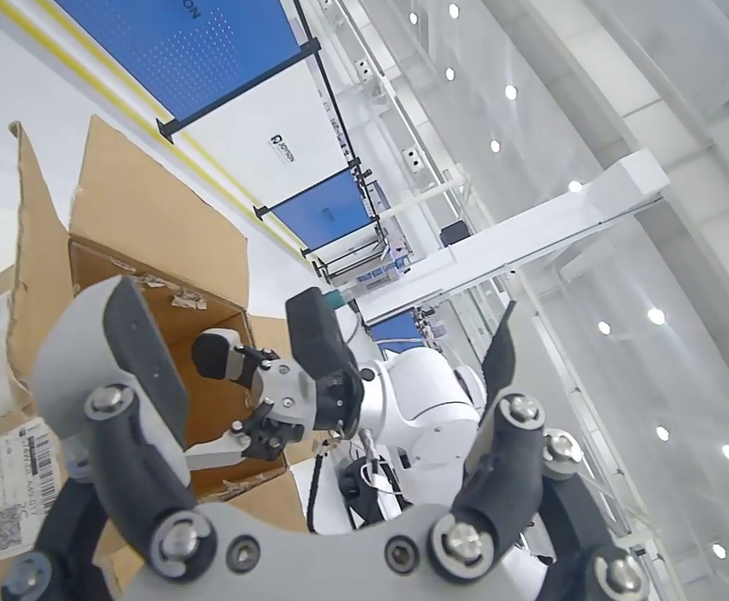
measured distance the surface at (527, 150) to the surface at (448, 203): 143.7 centimetres
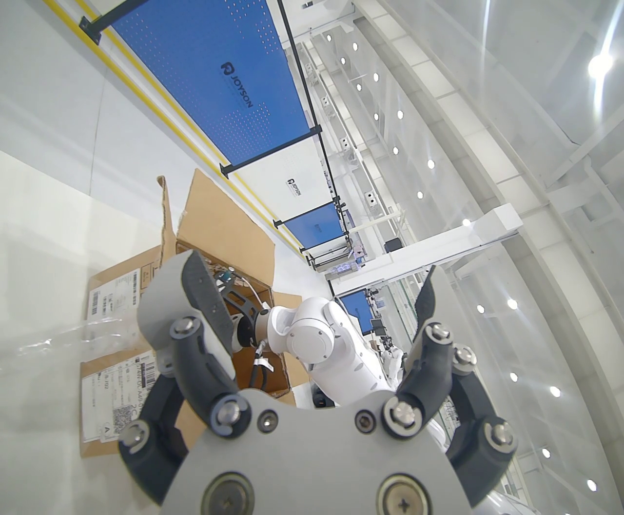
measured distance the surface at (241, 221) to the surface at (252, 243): 6.3 centimetres
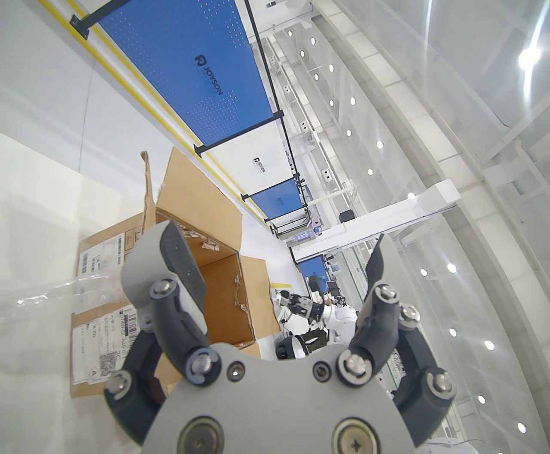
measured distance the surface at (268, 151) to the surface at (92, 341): 290.2 centimetres
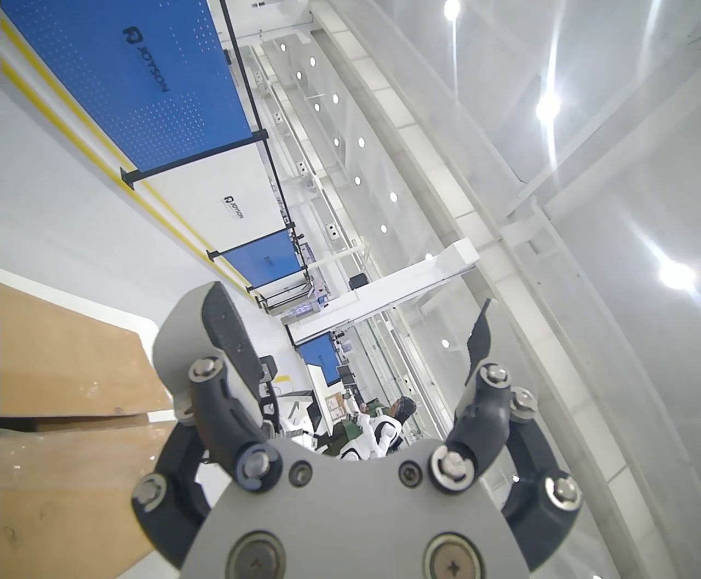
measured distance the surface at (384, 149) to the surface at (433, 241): 274.4 centimetres
